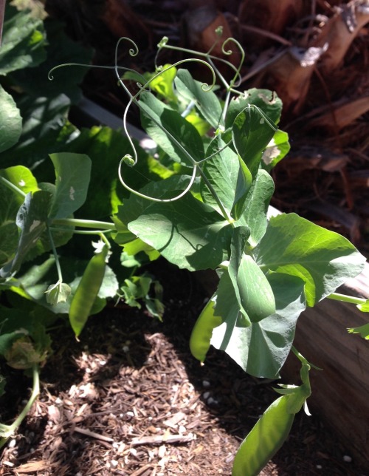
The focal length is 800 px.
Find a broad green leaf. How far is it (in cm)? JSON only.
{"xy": [308, 255], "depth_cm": 48.0}
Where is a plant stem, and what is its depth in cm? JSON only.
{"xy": [54, 255], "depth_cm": 52.2}
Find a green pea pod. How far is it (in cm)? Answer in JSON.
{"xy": [88, 290], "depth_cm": 59.3}
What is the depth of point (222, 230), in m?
0.476
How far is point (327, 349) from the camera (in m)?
0.587
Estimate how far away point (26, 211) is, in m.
0.505
